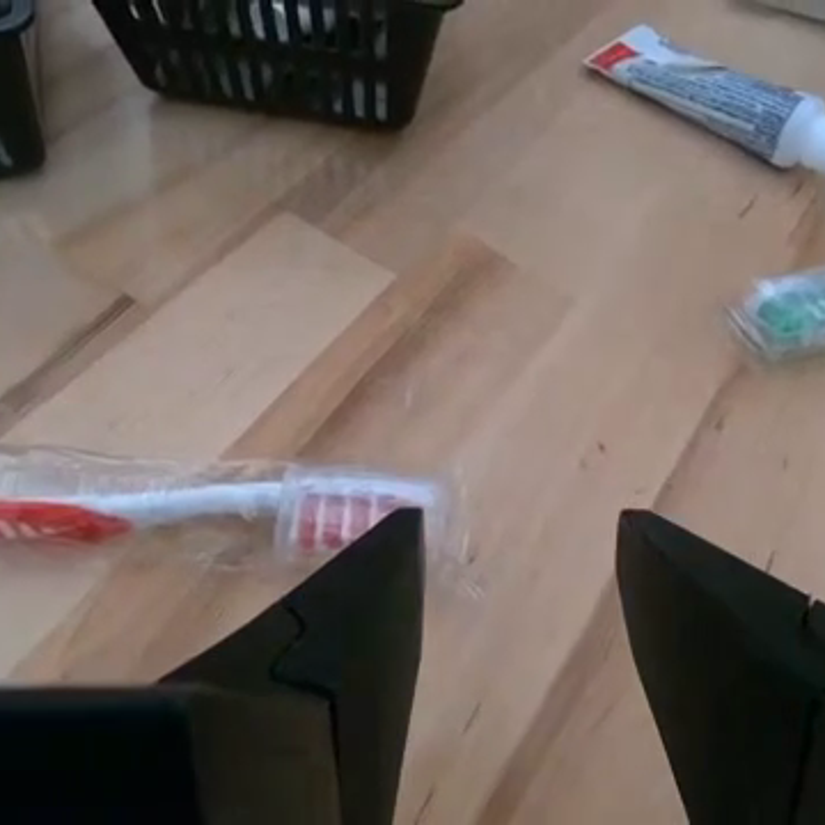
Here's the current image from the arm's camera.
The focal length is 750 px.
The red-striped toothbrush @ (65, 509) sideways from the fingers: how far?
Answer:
92 mm to the left
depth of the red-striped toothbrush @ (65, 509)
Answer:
154 mm
